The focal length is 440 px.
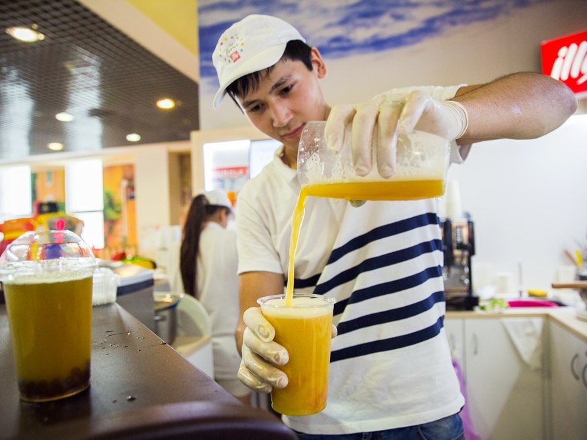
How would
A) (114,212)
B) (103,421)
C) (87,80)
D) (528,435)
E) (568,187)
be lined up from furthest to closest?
(114,212), (87,80), (568,187), (528,435), (103,421)

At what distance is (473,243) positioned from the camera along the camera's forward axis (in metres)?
3.11

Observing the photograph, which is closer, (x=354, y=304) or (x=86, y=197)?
(x=354, y=304)

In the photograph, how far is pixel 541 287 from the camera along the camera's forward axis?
3.50 metres

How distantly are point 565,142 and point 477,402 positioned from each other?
2133 mm

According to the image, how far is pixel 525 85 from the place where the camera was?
1089mm

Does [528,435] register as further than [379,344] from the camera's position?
Yes

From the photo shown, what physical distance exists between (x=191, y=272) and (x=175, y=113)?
15.4 ft

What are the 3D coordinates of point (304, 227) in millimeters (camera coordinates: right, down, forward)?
(32, 22, 1333)

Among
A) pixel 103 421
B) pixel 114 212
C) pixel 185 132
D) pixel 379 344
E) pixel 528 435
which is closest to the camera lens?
pixel 103 421

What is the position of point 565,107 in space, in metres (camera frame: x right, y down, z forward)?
(0.71, -0.29, 1.13)

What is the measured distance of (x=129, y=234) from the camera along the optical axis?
34.5 ft

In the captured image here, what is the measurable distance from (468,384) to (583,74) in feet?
7.57

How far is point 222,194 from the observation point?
3.19 m

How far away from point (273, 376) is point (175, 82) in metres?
5.21

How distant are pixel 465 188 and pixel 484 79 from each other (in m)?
0.88

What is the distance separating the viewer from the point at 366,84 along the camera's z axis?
343cm

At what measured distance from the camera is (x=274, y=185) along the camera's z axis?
142cm

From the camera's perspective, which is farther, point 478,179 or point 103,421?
point 478,179

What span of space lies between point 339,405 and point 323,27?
3.02 m

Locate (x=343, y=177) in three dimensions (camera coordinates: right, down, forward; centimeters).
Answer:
(9, -8, 79)

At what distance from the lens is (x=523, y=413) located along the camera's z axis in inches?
115

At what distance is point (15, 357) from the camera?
61 cm
